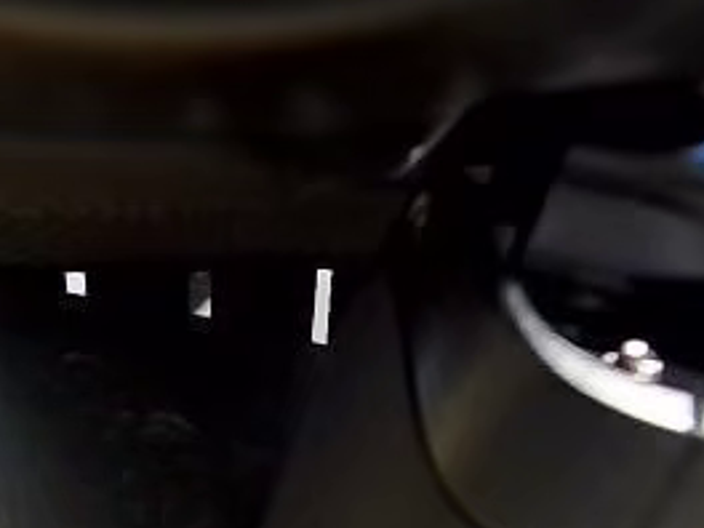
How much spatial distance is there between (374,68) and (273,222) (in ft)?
0.062

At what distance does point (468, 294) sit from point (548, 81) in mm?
14

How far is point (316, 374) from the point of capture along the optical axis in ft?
0.247

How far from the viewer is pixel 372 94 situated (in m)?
0.053

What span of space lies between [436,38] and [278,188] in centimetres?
1.5

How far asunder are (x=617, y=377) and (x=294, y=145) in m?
0.026

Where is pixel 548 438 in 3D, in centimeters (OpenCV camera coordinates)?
(1.3, 1.2, 5.7)

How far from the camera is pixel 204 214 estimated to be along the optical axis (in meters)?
0.067

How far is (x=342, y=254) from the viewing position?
74 millimetres

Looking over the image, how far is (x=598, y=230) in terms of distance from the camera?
0.199 ft

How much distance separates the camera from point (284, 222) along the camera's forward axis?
0.066 m

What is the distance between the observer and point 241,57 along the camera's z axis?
4.9 centimetres

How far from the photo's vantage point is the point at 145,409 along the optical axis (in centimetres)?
8.7

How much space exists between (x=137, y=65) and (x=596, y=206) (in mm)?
32

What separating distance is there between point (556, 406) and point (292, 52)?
28 mm

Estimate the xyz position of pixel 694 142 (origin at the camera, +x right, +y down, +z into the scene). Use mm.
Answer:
(21, -7, 60)

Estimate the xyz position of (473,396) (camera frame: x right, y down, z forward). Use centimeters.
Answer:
(0.8, 0.9, 5.8)

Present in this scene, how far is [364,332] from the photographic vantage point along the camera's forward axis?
66 mm
